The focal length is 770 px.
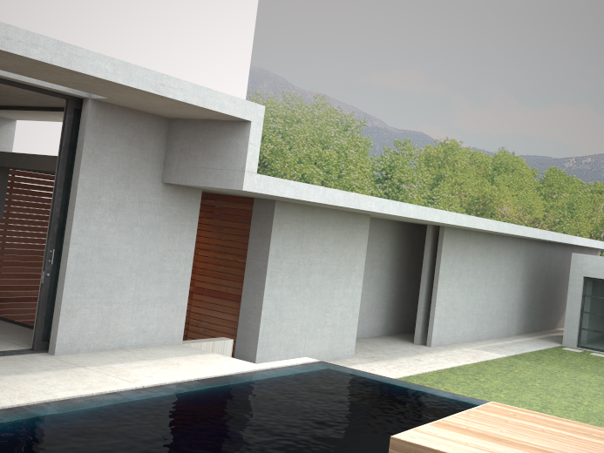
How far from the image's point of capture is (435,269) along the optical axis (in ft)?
62.5

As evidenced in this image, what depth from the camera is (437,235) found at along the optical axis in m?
19.5

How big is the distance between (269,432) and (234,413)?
676 millimetres

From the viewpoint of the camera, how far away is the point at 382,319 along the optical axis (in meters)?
19.9

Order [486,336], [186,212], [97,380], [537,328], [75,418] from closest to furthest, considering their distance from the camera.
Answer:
[75,418] < [97,380] < [186,212] < [486,336] < [537,328]

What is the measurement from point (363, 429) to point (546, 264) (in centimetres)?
1958

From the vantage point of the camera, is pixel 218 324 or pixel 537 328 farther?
pixel 537 328

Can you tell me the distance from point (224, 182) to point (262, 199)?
3.10 meters

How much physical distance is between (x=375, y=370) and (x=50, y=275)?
702 cm

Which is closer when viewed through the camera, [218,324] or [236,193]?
[236,193]

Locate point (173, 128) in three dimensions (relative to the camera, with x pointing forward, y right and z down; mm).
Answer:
(10888, -1813, -1390)

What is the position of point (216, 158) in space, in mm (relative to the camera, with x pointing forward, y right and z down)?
(10396, -1153, -914)

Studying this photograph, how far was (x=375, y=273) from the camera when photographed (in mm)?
19377

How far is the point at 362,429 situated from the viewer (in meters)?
8.02

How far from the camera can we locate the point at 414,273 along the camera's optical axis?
69.5 ft

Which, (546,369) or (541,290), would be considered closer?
(546,369)

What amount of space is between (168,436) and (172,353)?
3.94 meters

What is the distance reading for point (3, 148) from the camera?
14250 mm

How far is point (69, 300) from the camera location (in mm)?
9887

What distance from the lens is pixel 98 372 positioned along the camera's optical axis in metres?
9.17

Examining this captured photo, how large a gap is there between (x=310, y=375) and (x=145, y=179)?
3516mm

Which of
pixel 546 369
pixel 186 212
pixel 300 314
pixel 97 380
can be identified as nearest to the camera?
pixel 97 380

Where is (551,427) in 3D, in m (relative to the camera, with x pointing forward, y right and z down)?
(8.04, 2.58, 2.07)
